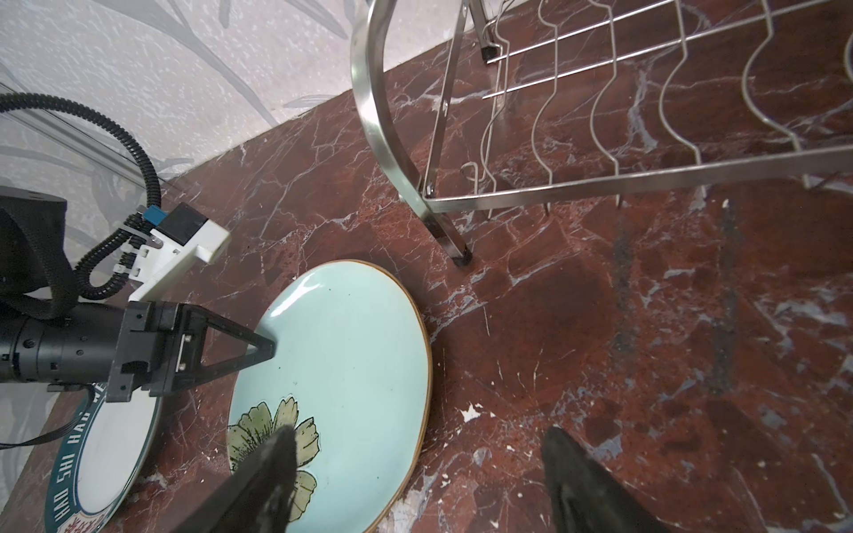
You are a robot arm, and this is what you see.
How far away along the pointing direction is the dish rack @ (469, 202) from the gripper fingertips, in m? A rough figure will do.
About 0.10 m.
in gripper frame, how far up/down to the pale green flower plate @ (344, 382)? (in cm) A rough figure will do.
For the arm to point straight at the pale green flower plate @ (344, 382), its up/down shift in the tool frame is 10 cm down.
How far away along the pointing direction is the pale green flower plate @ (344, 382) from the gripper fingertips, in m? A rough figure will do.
About 0.12 m.
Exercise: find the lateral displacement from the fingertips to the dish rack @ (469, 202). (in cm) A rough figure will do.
Just about 3 cm to the right.
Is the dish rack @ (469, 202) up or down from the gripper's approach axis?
For pointing at the dish rack @ (469, 202), the required vertical shift in the gripper's own frame is up.
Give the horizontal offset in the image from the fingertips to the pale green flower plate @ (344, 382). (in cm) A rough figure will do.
Roughly 6 cm to the left for the pale green flower plate @ (344, 382).
